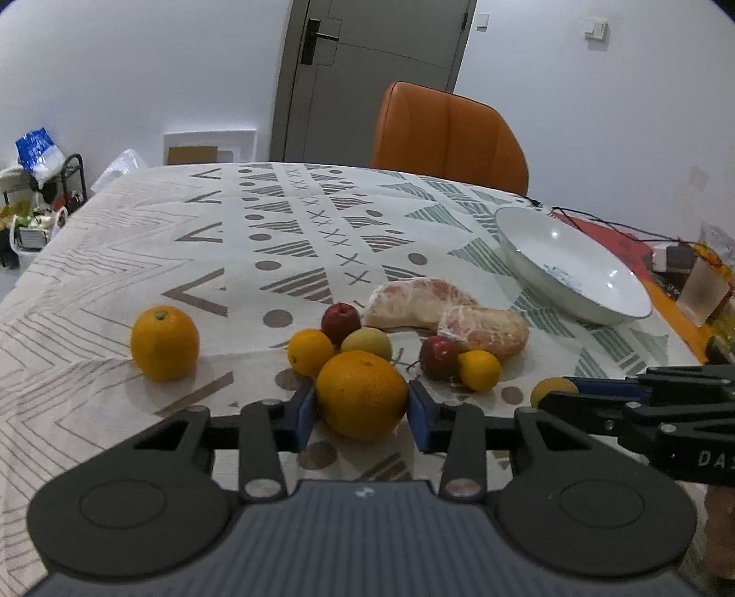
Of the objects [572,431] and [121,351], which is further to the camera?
[121,351]

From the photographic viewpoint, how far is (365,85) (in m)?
1.406

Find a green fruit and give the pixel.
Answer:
(366, 343)

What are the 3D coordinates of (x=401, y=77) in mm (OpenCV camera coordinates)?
(186, -1143, 1416)

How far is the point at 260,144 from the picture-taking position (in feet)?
4.779

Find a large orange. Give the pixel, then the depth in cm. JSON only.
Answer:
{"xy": [362, 393], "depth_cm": 13.5}

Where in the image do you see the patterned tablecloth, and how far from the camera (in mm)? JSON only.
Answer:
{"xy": [276, 221], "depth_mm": 302}

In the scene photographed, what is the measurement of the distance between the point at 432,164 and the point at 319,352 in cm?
72.8

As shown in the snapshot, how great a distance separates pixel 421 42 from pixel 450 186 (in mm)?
1386

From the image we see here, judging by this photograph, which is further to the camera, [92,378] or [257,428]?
[92,378]

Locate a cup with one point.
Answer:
(703, 294)

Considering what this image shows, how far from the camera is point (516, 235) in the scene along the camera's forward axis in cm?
35.8

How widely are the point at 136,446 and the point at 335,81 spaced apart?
1699 millimetres

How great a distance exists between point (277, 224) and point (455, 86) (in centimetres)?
172.0

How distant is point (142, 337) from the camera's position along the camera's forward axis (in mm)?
140

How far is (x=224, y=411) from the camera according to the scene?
151 millimetres

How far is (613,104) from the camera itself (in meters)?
0.719

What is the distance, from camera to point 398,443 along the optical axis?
15.8 centimetres

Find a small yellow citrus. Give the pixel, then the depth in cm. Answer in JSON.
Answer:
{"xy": [479, 370], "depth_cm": 18.6}

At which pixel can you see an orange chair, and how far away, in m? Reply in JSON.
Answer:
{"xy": [448, 133], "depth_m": 0.768}

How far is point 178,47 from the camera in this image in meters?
1.013

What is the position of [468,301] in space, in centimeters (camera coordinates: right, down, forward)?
(7.5, -0.4, 23.8)

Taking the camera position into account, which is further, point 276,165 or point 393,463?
point 276,165
